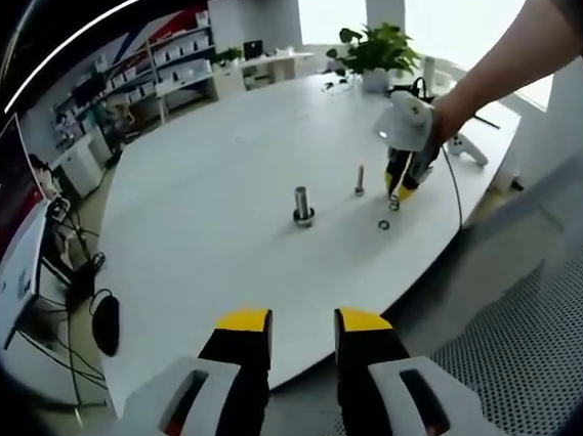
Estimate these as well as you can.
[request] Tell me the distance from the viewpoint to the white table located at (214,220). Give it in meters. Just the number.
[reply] 0.391
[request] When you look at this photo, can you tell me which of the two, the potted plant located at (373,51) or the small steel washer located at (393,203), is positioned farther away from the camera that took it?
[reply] potted plant
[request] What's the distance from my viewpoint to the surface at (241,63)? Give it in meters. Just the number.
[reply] 2.614
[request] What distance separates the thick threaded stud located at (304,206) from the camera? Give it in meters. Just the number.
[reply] 0.327
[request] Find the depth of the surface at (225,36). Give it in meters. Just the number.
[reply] 3.505
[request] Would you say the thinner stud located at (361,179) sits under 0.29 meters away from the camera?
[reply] No.
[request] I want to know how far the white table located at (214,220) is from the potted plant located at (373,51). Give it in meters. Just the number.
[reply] 0.912
